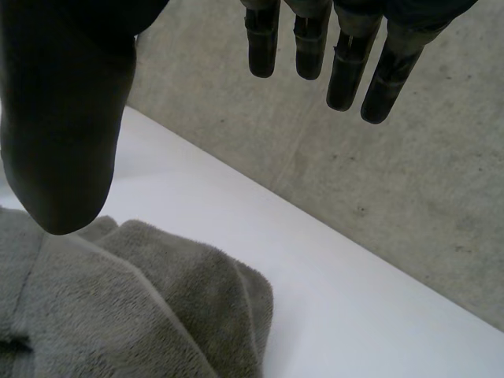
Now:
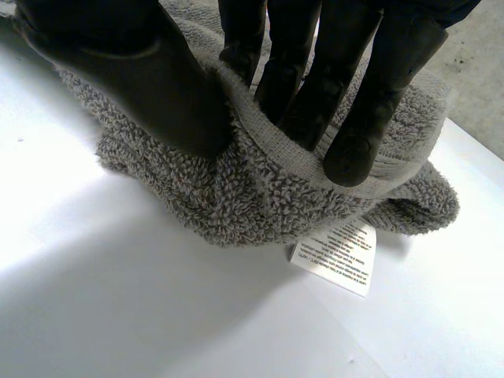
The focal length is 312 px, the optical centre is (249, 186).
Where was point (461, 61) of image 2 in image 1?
[362, 209]
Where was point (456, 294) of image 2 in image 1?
out of view
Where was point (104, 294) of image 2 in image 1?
out of view
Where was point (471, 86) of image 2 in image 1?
[374, 225]
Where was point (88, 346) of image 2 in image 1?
out of view
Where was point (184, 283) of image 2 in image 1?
out of view
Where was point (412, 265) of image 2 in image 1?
out of view
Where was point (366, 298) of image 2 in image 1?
out of view
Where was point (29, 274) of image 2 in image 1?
out of view
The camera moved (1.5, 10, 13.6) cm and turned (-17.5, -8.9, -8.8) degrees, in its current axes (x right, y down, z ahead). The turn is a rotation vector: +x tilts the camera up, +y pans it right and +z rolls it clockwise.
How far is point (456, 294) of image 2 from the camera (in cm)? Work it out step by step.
Same point in image 1: out of view, so can't triangulate
Depth ≈ 19.1 cm
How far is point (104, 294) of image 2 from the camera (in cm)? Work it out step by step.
Same point in image 1: out of view, so can't triangulate
Depth ≈ 11.4 cm
